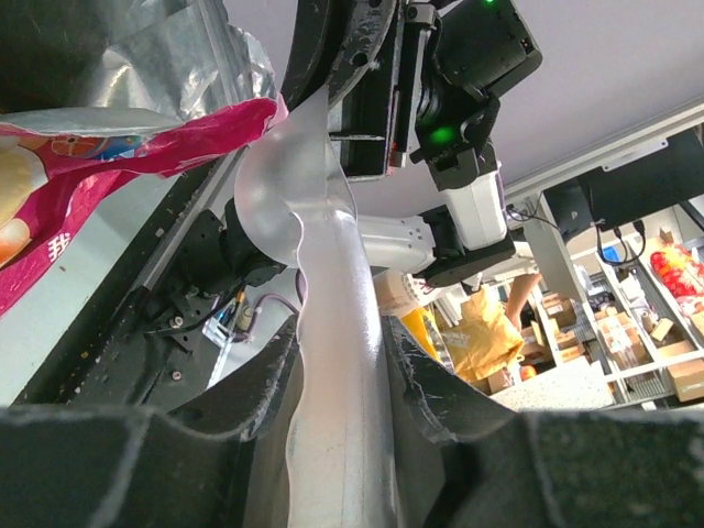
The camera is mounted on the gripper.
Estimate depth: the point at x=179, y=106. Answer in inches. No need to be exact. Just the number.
8
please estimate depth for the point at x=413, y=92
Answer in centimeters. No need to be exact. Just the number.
27
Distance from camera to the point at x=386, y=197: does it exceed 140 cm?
nope
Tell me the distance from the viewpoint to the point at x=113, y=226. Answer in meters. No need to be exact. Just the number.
0.49
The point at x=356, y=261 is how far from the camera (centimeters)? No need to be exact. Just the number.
15
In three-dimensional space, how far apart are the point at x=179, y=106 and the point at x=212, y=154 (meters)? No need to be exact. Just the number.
0.03
